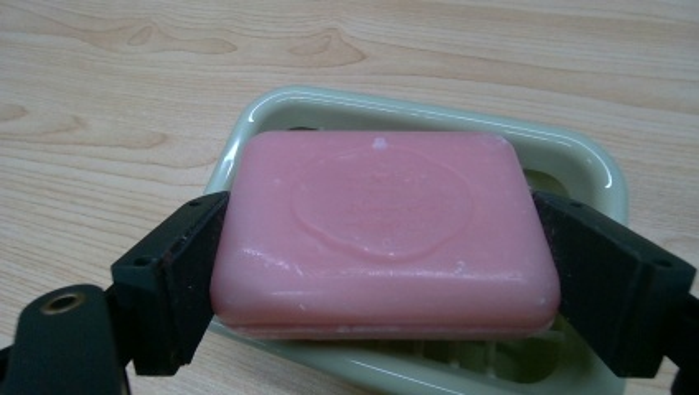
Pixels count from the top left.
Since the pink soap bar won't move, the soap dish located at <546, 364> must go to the left in the image to meet it.
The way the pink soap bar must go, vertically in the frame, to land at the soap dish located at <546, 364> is down.
